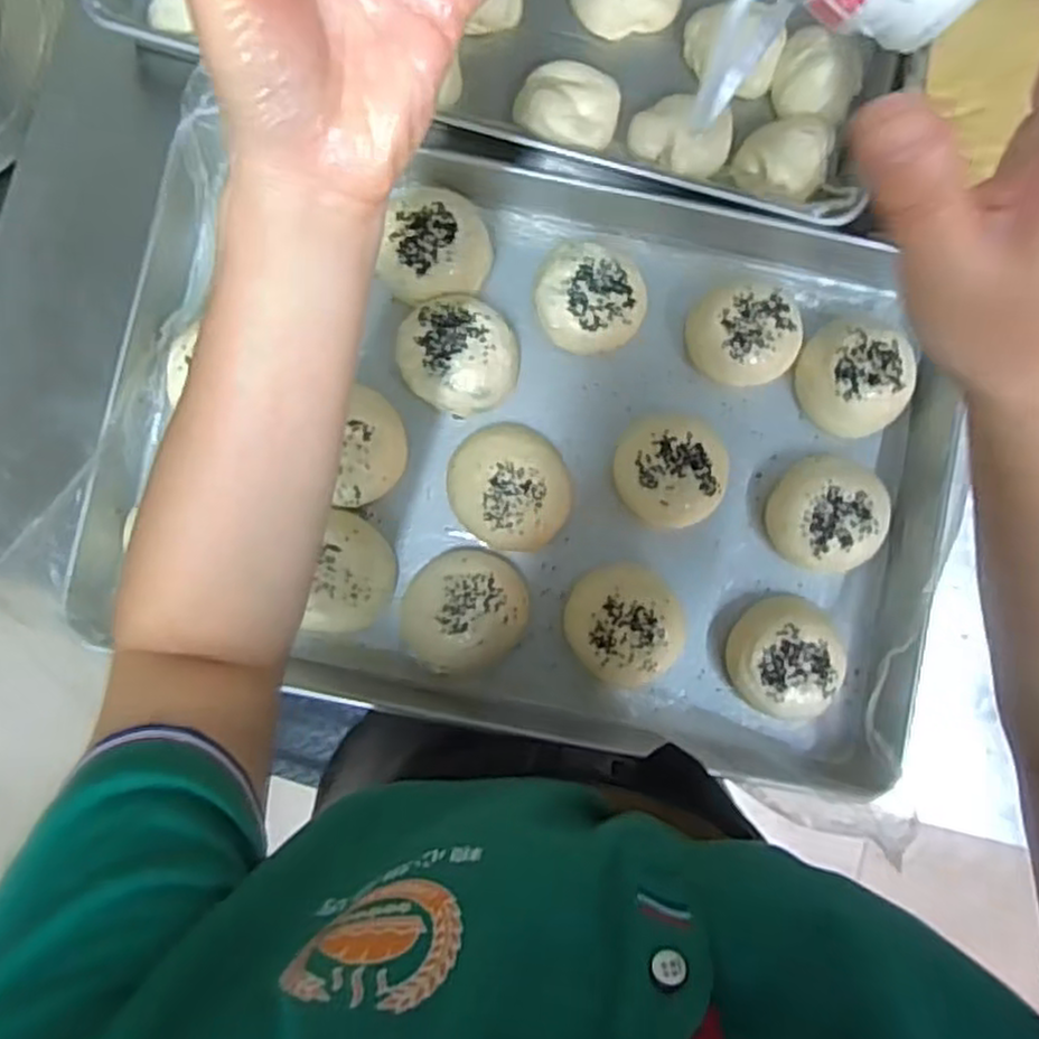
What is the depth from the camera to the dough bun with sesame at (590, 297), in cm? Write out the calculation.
Opposite edges: (590, 241), (590, 355)
Real size across the view: about 8.6 cm
Apparent size = 355 - 241 = 114 px
Focal length: about 800 px
Distance = focal length * real size / apparent size = 800 * 8.6 / 114 = 60.4 cm
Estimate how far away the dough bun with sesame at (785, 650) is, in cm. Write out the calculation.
Opposite edges: (785, 594), (785, 719)
Real size across the view: about 9.0 cm
Apparent size = 719 - 594 = 125 px
Distance = focal length * real size / apparent size = 800 * 9.0 / 125 = 57.6 cm
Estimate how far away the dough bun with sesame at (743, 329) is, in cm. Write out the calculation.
Opposite edges: (683, 335), (803, 335)
Real size across the view: about 9.0 cm
Apparent size = 803 - 683 = 120 px
Distance = focal length * real size / apparent size = 800 * 9.0 / 120 = 60.0 cm
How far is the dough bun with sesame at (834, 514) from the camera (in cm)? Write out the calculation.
Opposite edges: (762, 516), (891, 516)
Real size across the view: about 9.6 cm
Apparent size = 891 - 762 = 129 px
Distance = focal length * real size / apparent size = 800 * 9.6 / 129 = 59.5 cm
